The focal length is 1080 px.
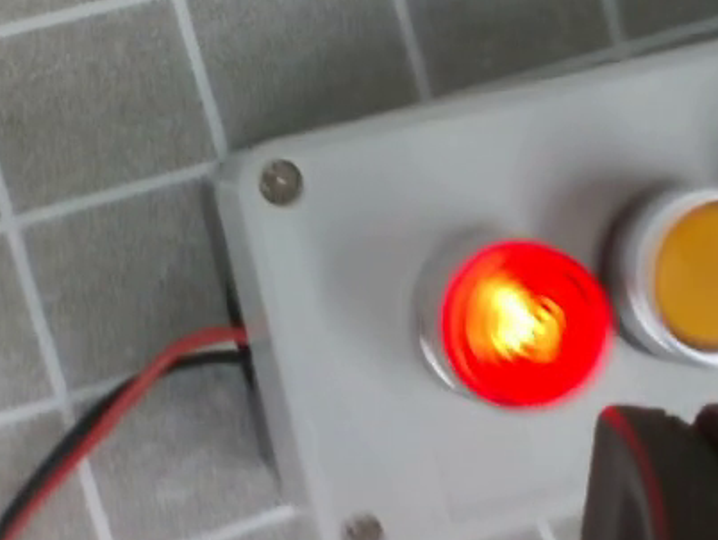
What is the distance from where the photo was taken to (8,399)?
0.256 metres

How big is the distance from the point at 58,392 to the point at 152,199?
52 millimetres

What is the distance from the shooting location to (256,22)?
0.268 meters

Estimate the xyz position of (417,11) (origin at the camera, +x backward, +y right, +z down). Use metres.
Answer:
(-0.276, 0.015, -0.065)

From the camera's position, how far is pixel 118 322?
26.0cm

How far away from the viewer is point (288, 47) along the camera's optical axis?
269mm

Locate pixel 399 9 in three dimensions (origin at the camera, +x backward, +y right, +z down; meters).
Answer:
(-0.275, 0.010, -0.066)

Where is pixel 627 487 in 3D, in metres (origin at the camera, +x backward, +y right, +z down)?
(-0.104, 0.025, 0.020)

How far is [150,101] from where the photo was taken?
26.2 cm

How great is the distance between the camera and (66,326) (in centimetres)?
25.8

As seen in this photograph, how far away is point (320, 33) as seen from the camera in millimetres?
271

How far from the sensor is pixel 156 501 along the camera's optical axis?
0.875 ft

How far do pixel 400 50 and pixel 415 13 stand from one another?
0.034ft

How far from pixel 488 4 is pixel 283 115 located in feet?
0.197

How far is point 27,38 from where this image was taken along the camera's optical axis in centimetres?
25.9

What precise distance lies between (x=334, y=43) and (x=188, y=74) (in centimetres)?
3.8
